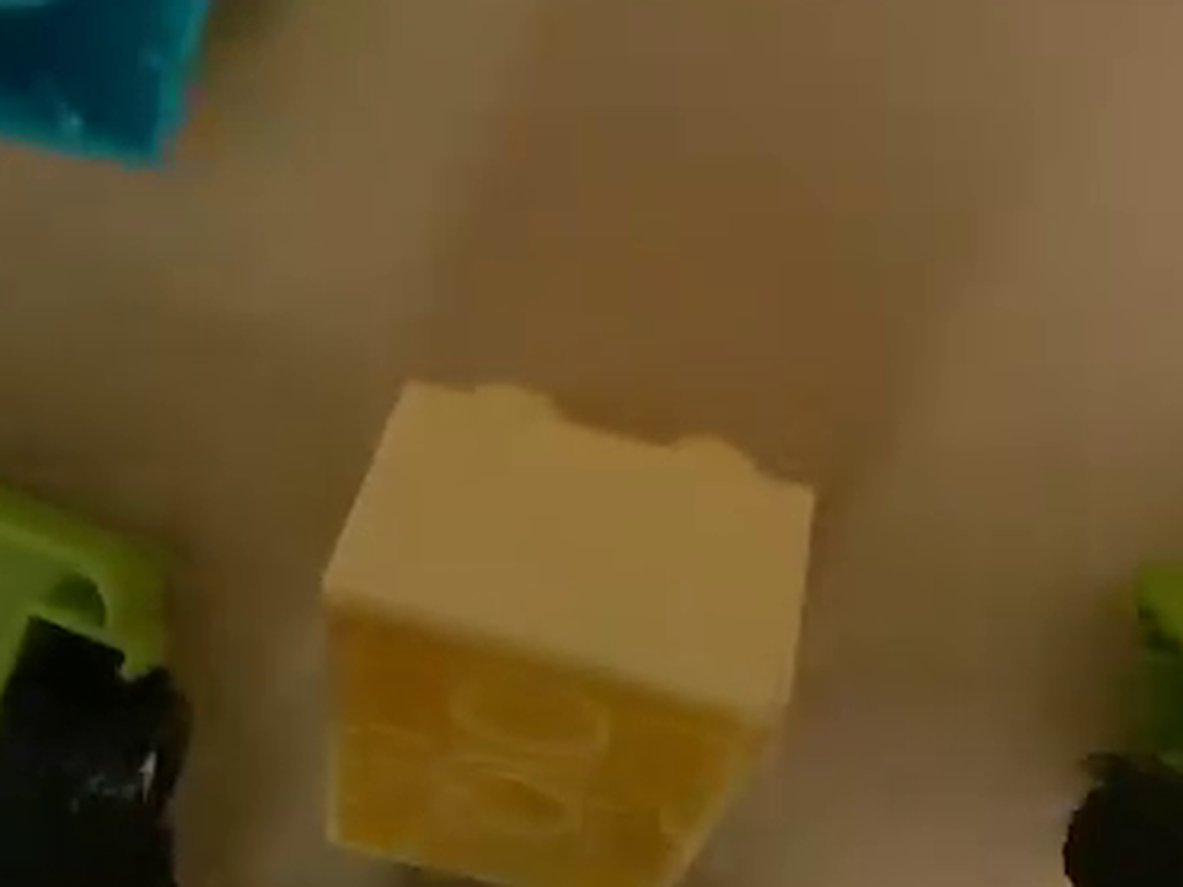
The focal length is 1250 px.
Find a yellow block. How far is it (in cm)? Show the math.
Pixel: (562, 633)
Endpoints: (322, 588), (779, 714)
Size in pixels = √((779 − 322)² + (714 − 588)²) = 474 px
Physical size ≈ 3.3 cm
Depth = focal length × physical size ÷ size in pixels = 1250 × 3.3 ÷ 474 = 8.7 cm
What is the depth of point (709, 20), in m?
0.107
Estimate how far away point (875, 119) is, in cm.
10.8
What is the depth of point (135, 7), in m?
0.099
